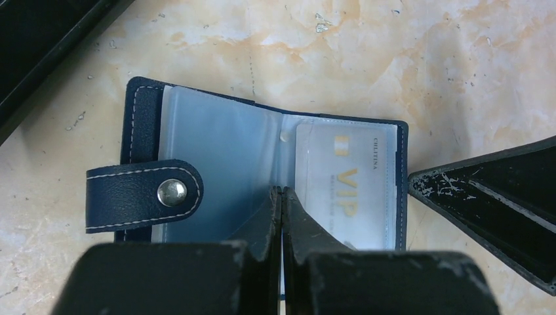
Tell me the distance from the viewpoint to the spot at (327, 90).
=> around 17.0 cm
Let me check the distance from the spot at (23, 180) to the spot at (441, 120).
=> around 23.8 cm
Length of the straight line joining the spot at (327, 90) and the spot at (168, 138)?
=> around 9.6 cm
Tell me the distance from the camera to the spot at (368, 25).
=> around 18.1 cm
